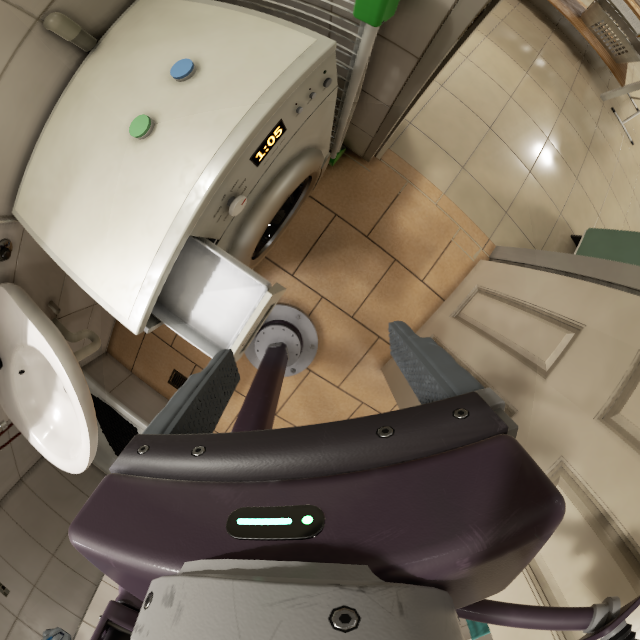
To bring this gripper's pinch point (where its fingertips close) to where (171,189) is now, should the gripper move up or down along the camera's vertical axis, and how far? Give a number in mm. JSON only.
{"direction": "up", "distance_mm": 223}

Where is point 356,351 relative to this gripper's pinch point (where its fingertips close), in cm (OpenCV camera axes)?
(18.3, 13.2, 115.9)

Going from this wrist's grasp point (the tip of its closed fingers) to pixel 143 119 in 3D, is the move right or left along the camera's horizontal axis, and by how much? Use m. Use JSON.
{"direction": "left", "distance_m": 0.278}

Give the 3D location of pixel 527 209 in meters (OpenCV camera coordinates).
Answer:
(1.128, -0.601, 1.138)

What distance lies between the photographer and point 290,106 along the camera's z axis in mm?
370

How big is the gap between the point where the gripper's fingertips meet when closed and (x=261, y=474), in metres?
0.129

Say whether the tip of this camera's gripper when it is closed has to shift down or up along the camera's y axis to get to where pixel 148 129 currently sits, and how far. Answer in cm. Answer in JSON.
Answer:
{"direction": "up", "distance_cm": 32.6}

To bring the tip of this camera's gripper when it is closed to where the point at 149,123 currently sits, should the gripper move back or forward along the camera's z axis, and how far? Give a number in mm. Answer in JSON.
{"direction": "forward", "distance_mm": 123}

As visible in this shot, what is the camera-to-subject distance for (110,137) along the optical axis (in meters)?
0.318

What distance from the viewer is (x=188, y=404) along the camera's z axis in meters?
0.115

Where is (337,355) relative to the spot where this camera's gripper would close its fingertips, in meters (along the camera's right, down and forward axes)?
(0.091, 0.151, 1.164)

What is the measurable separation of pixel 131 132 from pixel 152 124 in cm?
3.8

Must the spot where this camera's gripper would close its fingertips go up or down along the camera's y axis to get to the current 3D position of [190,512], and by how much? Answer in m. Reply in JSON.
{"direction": "down", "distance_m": 0.019}

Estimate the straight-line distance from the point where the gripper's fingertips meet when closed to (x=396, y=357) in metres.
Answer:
0.056

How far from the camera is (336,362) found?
1.359 metres

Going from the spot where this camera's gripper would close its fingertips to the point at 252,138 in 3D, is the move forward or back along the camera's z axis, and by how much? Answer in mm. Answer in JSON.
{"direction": "forward", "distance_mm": 170}

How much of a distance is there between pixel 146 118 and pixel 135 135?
0.108 ft

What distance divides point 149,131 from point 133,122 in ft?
0.124

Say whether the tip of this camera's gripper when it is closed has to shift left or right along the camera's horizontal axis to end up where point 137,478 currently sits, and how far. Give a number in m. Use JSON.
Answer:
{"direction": "left", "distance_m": 0.042}

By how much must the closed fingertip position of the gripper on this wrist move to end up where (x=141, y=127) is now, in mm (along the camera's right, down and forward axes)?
(-280, -329, 121)
